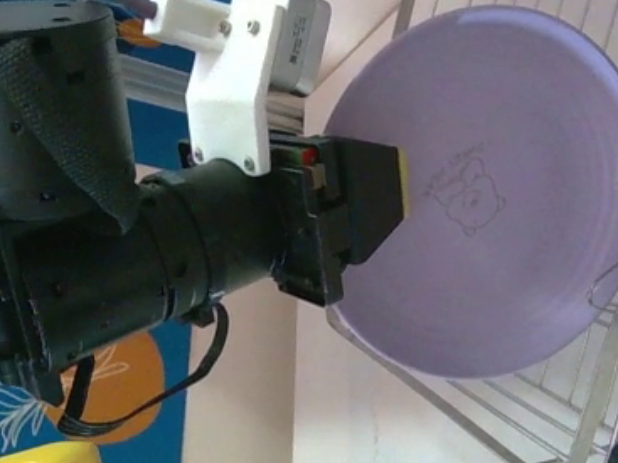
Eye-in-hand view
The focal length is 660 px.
Input: What's the straight distance from the spot at pixel [450, 335] over to the round lilac plate at pixel [485, 189]?
Output: ~8.3 cm
Input: What's the straight distance from the spot at pixel [396, 340] over to the spot at pixel [410, 420]?
Output: ~32.6 cm
Input: What's the straight distance from the spot at pixel [541, 270] over to the spot at pixel [581, 303]?
Output: ~3.0 cm
Input: What's the straight distance from the spot at pixel [117, 282] over to the spot at pixel [290, 334]?
Output: ~74.7 cm
Input: Looking at this photo, what's the depth of the round lilac plate at pixel [485, 189]?
Output: ~36.3 cm
Input: please estimate depth for the spot at pixel [581, 303]
Output: ~36.3 cm
Input: The spot at pixel [410, 420] — depth?
Output: ~64.1 cm
Input: The spot at pixel [396, 340] and the spot at pixel [117, 282]: which is further from the camera?
Output: the spot at pixel [396, 340]
